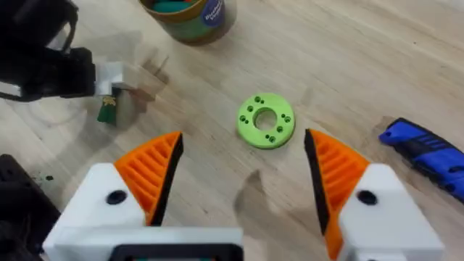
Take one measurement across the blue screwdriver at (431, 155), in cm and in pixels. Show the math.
Physical span: about 5.1 cm
Endpoints: (419, 172), (443, 139)
Apparent span = sqrt((443 - 419)^2 + (172 - 139)^2) = 41 px
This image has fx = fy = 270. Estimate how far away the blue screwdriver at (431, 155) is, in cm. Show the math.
Depth = focal length * physical span / apparent span = 270 * 5.1 / 41 = 33.6 cm
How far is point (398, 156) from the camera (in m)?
0.374
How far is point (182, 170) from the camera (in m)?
0.436
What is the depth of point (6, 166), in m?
0.503
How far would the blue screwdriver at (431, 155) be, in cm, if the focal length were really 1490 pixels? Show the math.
Depth = focal length * physical span / apparent span = 1490 * 5.1 / 41 = 185.3 cm
